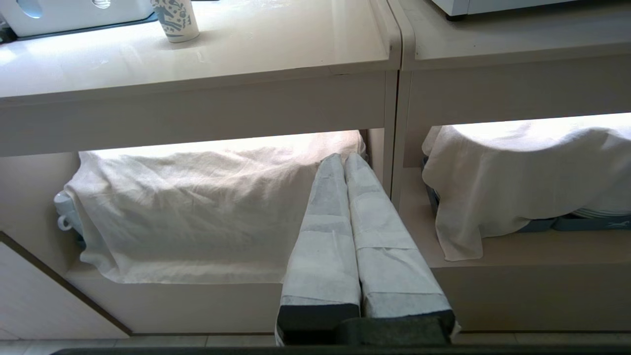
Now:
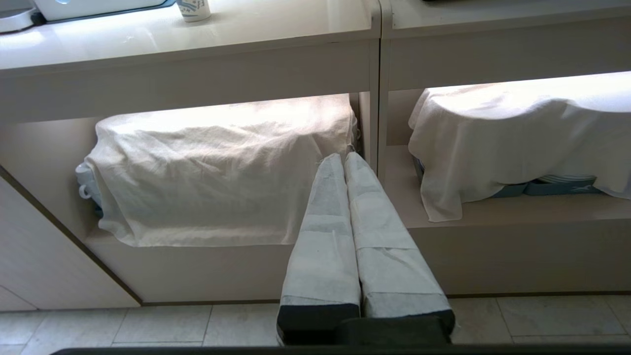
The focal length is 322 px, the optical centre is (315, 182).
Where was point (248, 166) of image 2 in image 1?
[244, 198]
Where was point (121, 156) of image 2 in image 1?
[105, 183]
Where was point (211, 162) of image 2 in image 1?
[203, 192]
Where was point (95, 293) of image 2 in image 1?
[80, 325]
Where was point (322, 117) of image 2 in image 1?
[327, 143]
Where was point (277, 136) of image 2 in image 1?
[276, 165]
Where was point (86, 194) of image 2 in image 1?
[65, 225]
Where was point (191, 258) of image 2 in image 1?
[182, 293]
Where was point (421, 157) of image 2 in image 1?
[436, 187]
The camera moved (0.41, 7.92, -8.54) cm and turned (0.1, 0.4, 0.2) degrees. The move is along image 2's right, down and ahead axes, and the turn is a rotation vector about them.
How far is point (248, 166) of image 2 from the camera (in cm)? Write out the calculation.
Match in image 1: (244, 198)
Lens distortion: small
With the camera's turn undone = (244, 198) rotated by (-0.1, -0.4, -0.2) degrees = (242, 199)
Shift in y = 199 − 166 = 33 px
Pixels from centre = 199 − 182 = 17 px
Depth = (focal length × move down − pixels from centre × move ahead) ÷ shift = (322 × 7.92 − 17 × (-8.54)) ÷ 33 = (2550.24 − (-145.18)) ÷ 33 = 2695.42 ÷ 33 = 81.7 cm
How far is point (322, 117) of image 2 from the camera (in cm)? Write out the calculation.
Match in image 1: (327, 143)
Lens distortion: small
With the camera's turn undone = (327, 143) rotated by (-0.1, -0.4, -0.2) degrees = (325, 144)
Shift in y = 144 − 117 = 27 px
Pixels from centre = 144 − 182 = -38 px
Depth = (focal length × move down − pixels from centre × move ahead) ÷ shift = (322 × 7.92 − (-38) × (-8.54)) ÷ 27 = (2550.24 − 324.52) ÷ 27 = 2225.72 ÷ 27 = 82.4 cm
